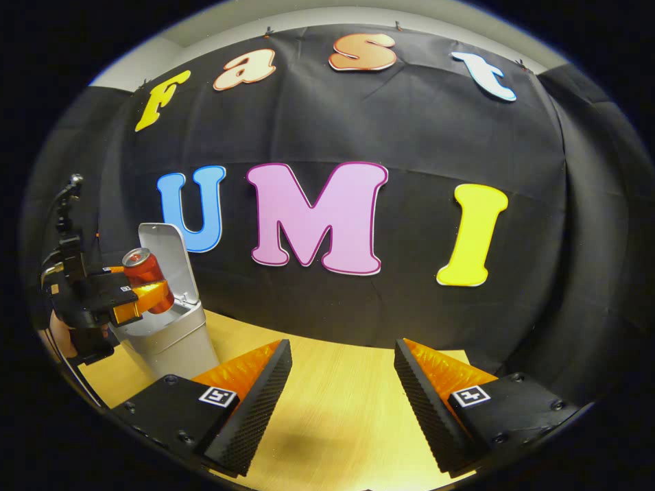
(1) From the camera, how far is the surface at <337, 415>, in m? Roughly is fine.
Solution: Around 0.36 m.
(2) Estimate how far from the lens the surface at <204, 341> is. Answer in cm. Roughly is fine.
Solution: Around 38 cm.
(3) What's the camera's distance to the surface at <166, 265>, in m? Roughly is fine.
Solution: Around 0.40 m.
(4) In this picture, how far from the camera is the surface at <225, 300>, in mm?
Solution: Around 725 mm.
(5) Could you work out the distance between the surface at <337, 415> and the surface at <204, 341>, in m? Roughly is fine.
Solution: Around 0.36 m.
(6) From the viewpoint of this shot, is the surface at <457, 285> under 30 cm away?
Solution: No.
